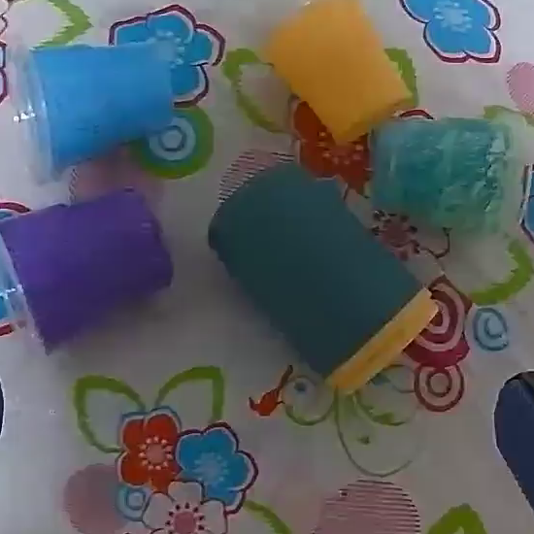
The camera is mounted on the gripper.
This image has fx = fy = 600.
(1) Which horizontal direction does the teal textured cup at (444, 175) take toward the purple cup at (84, 267) in this image, right or left?
Solution: left
(2) In the photo, does the purple cup at (84, 267) lie right or left of the orange cup at (337, 68)?
Solution: left
(3) Which direction, right or left, would a robot push the blue cup at (99, 107) to get it to the teal textured cup at (444, 175)?
Solution: right
(4) Should the purple cup at (84, 267) go down or up in the frame in order to reach the teal textured cup at (444, 175)?
Solution: up
(5) Is the width of the orange cup at (337, 68) under 100 millimeters?
Solution: yes
